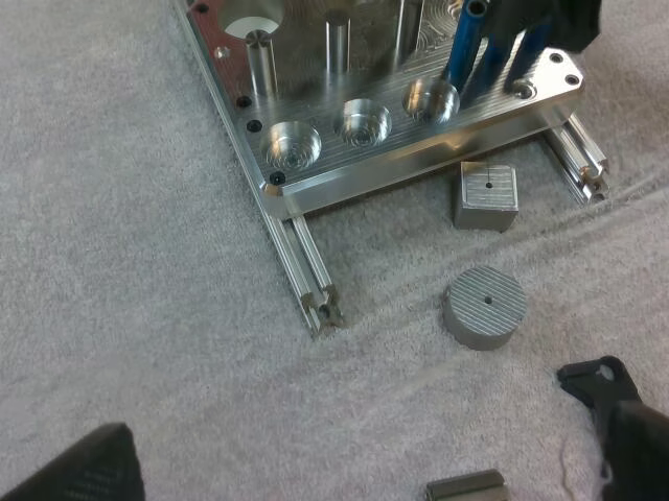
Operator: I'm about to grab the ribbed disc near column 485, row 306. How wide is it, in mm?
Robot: about 51 mm
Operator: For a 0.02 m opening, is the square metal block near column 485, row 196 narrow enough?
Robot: no
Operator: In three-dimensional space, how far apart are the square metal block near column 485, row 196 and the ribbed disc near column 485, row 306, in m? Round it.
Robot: about 0.08 m
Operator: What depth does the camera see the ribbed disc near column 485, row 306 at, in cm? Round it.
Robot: about 41 cm
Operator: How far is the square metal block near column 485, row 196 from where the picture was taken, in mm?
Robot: about 443 mm
